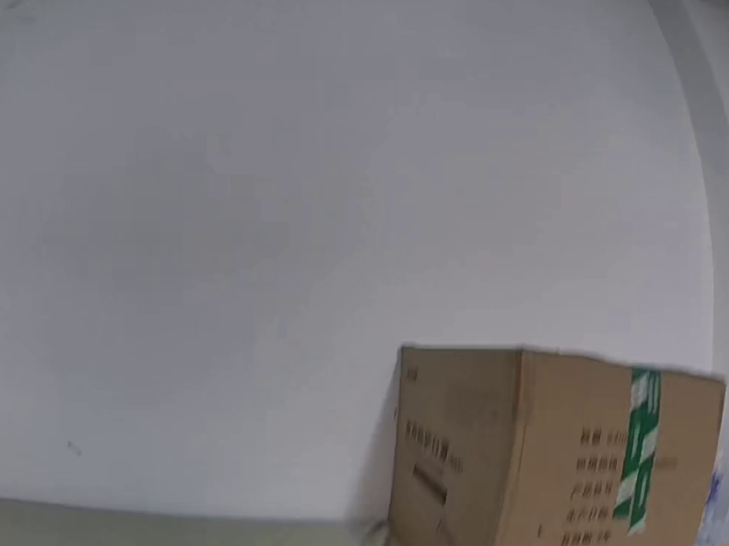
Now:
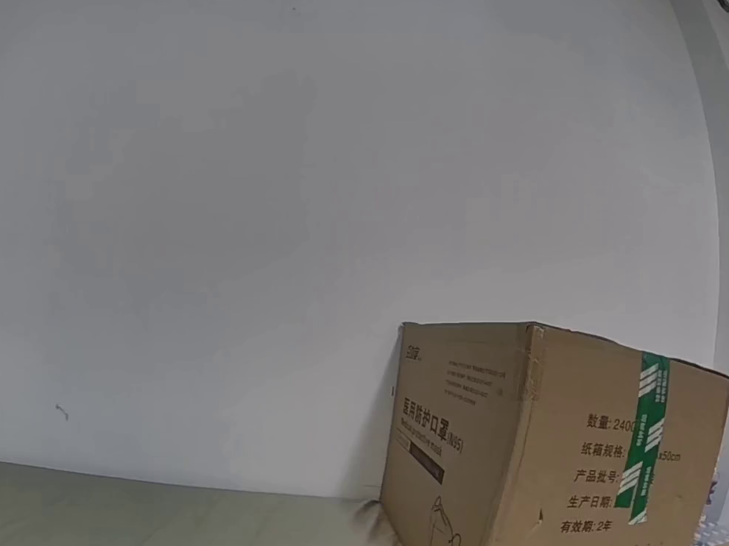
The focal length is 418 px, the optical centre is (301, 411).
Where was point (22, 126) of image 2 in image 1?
[19, 169]
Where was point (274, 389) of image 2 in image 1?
[279, 418]
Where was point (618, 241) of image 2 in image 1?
[608, 249]
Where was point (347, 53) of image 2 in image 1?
[332, 82]
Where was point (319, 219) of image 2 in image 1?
[313, 250]
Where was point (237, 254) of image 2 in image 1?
[236, 289]
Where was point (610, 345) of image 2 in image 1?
[599, 363]
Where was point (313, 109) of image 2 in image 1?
[301, 141]
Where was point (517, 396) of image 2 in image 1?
[510, 420]
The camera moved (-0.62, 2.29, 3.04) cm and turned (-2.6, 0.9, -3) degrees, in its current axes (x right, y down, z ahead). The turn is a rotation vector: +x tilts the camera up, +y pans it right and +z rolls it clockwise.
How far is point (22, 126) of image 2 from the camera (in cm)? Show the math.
Match in image 1: (19, 169)
Lens distortion: too large to triangulate
Depth by eye ≈ 89.1 cm
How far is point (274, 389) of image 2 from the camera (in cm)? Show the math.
Match in image 1: (279, 418)
Lens distortion: small
Without the rotation = (279, 418) rotated by (2.6, -0.9, 3) degrees = (273, 398)
Parallax in y = 398 - 389 = 9 px, too small to triangulate
Depth by eye ≈ 110.0 cm
